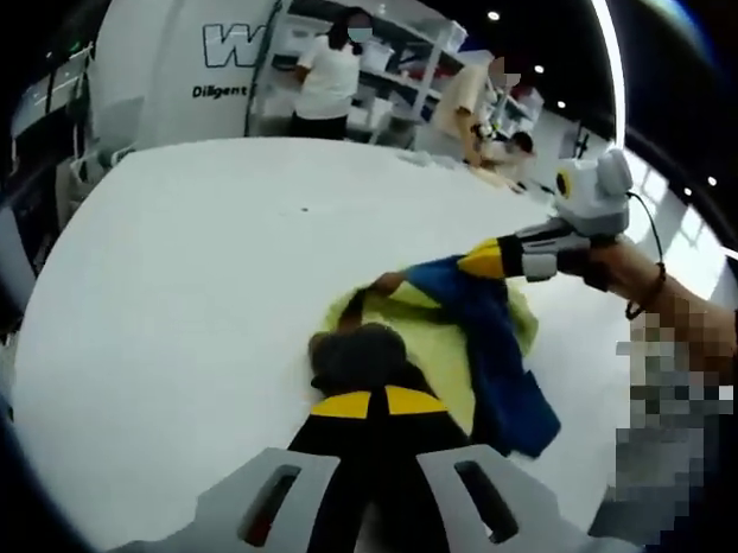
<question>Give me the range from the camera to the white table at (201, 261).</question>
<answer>around 24.1 centimetres</answer>
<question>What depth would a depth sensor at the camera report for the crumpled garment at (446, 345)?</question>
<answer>around 21.9 centimetres</answer>
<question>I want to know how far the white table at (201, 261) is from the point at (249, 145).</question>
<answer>around 58.5 centimetres</answer>
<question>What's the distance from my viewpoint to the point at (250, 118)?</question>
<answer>around 183.1 centimetres</answer>
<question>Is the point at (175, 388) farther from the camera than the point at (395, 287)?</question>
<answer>no</answer>
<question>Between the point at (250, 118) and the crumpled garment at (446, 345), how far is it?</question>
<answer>around 252.5 centimetres</answer>
